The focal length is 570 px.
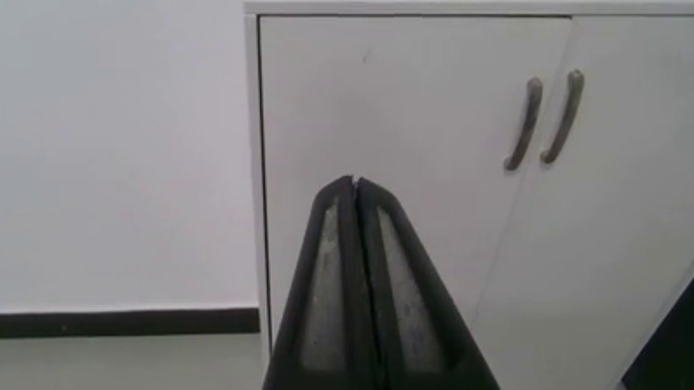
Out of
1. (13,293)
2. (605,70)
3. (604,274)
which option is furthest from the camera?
(13,293)

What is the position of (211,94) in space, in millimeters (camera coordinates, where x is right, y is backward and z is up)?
(-191, -790, 140)

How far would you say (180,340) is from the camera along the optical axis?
43.22 inches

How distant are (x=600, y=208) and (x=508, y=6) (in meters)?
0.27

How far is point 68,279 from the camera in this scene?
0.99 m

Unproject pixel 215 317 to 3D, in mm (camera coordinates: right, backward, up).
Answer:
(-259, -1081, -240)

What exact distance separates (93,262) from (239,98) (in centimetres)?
43.8

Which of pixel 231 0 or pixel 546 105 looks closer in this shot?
pixel 546 105

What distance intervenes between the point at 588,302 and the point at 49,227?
821 millimetres

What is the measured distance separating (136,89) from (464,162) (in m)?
0.47

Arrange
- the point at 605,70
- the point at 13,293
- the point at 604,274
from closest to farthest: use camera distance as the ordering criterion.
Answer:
1. the point at 605,70
2. the point at 604,274
3. the point at 13,293

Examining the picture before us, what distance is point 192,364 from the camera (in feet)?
3.48

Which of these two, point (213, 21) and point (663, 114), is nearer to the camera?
point (663, 114)

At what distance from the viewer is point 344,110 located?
494 mm

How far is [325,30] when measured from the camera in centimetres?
44.5

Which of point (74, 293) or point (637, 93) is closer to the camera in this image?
point (637, 93)

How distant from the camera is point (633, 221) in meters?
0.64

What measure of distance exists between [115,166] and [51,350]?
465 millimetres

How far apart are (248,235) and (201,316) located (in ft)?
0.75

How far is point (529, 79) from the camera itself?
1.647 ft

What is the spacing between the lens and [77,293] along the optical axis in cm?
101.4

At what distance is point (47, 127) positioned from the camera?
795mm

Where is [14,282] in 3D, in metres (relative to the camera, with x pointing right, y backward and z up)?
(-0.605, -0.980, -0.160)
